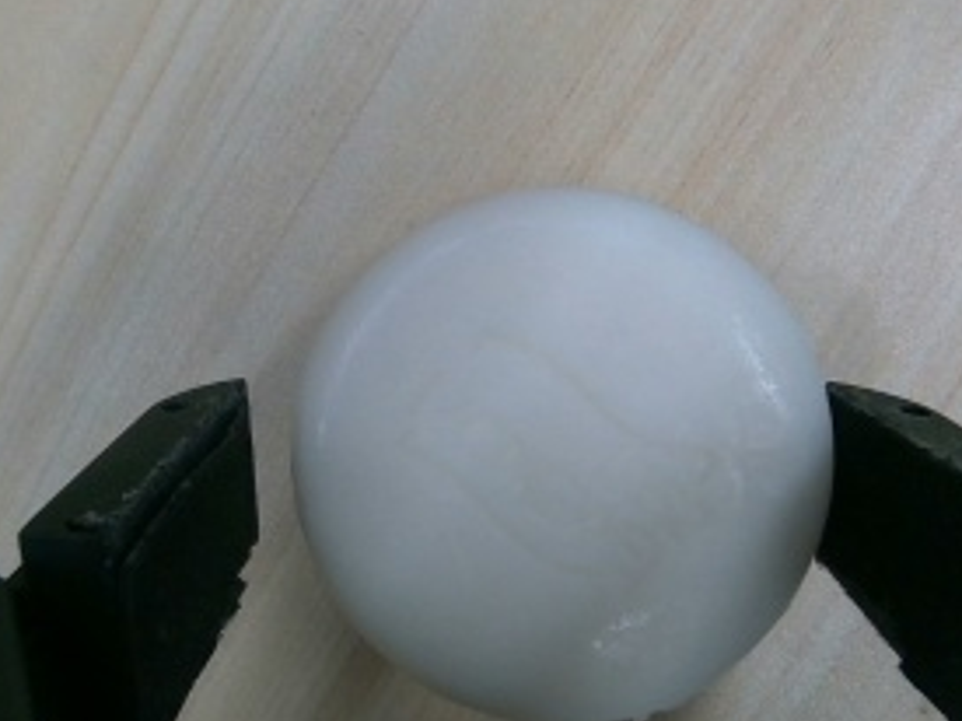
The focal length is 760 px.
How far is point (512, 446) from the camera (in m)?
0.073
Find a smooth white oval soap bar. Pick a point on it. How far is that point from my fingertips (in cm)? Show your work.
Where the fingertips would meet: at (530, 428), depth: about 11.4 cm
Smooth white oval soap bar: at (564, 421), depth: about 7.3 cm
Forward = object depth - fingertip depth = 7.3 - 11.4 = -4.1 cm
Right of the fingertips: about 0.0 cm
Down from the fingertips: about -0.3 cm
Straight-line distance = sqrt(forward^2 + right^2 + down^2) = sqrt((-4.1)^2 + 0.0^2 + (-0.3)^2) = 4.1 cm
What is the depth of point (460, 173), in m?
0.121
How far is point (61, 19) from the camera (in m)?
0.125
